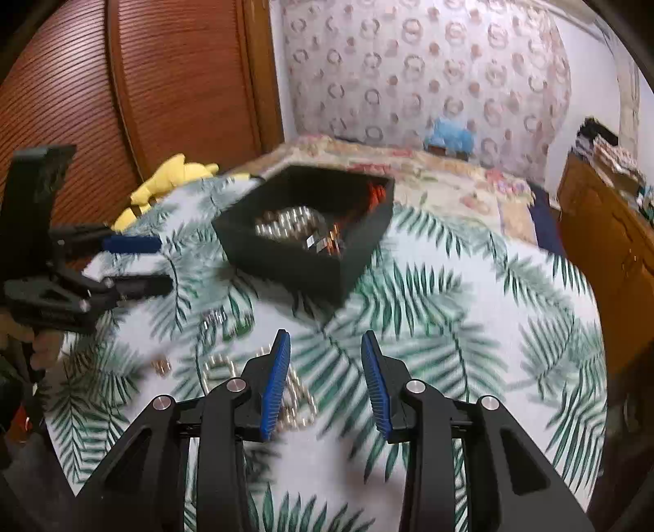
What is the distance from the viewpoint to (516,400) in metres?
0.12

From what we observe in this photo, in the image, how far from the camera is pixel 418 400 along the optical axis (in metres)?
0.07

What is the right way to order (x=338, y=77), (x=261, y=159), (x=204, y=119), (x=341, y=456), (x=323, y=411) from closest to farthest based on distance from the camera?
(x=341, y=456)
(x=323, y=411)
(x=204, y=119)
(x=261, y=159)
(x=338, y=77)

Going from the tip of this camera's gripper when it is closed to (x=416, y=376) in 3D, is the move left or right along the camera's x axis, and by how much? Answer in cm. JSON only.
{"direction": "right", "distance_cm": 6.0}

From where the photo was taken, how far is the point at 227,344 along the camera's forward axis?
0.18 metres

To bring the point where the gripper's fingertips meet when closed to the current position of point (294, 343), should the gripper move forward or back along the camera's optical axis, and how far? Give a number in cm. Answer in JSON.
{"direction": "forward", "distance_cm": 5.1}

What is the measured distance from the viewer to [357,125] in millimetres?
1831

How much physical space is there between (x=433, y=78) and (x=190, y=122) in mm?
1642

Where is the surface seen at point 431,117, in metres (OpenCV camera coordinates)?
(0.808, -1.208, 1.520)

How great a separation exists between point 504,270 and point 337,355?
18.5 cm

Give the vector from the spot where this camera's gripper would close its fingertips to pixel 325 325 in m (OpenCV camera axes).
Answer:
(-0.001, 0.001, 0.059)

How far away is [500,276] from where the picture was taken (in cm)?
20.2

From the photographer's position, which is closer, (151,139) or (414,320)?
(414,320)

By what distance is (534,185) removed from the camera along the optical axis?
3.001ft

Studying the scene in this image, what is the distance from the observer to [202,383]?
16.0 cm

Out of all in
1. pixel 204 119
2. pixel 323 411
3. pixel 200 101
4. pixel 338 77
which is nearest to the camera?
pixel 323 411

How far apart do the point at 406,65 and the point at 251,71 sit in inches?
45.02

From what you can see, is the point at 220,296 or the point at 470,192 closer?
the point at 220,296

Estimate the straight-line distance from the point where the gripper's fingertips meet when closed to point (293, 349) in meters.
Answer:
0.06

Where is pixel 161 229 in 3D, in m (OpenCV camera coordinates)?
(-0.247, -0.070, 0.318)

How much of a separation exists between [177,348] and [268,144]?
1456 millimetres

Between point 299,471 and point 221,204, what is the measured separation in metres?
0.34

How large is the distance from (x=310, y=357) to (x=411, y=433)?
11.4 centimetres

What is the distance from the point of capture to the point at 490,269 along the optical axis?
8.23 inches

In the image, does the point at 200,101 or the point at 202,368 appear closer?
the point at 202,368

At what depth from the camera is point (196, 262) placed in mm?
255

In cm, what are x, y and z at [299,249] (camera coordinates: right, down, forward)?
(-1.7, -1.8, 16.9)
